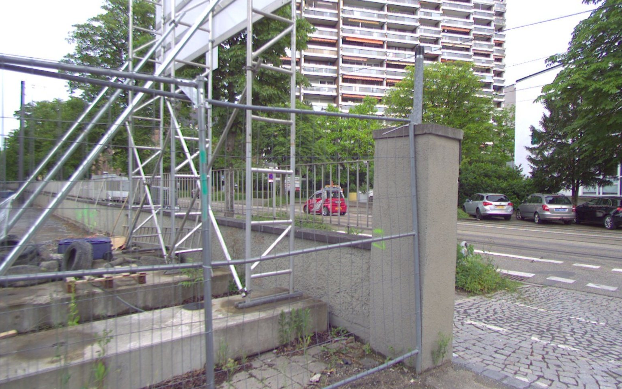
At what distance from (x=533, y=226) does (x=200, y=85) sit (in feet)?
64.8

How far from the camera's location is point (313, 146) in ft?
129

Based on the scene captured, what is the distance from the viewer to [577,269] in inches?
329

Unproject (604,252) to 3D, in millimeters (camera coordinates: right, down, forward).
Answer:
(7618, 1447, 10228)

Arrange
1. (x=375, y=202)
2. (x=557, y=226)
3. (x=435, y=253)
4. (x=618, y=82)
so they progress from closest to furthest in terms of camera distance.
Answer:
1. (x=375, y=202)
2. (x=435, y=253)
3. (x=618, y=82)
4. (x=557, y=226)

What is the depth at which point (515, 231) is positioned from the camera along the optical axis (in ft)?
50.2

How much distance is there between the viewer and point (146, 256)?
634 cm

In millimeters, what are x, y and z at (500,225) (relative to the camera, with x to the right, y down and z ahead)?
(8688, 1373, 18101)

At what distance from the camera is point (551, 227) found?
18.0m

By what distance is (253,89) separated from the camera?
150 inches

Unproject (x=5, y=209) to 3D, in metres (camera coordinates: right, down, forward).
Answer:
(-4.44, 0.21, 5.91)

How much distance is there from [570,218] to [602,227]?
1.56m

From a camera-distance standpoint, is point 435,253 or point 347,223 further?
point 435,253

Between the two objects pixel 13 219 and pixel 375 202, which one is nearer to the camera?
pixel 375 202

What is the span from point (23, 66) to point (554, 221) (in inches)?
944

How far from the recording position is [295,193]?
415 cm

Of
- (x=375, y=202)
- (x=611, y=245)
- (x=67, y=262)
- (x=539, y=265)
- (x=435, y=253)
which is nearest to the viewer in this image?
(x=375, y=202)

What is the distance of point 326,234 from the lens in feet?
13.6

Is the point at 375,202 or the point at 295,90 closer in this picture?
the point at 375,202

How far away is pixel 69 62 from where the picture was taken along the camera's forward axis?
183 centimetres

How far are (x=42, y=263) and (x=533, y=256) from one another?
32.8ft

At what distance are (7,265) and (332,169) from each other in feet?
12.5

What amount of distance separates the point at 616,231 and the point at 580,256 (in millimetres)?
8710
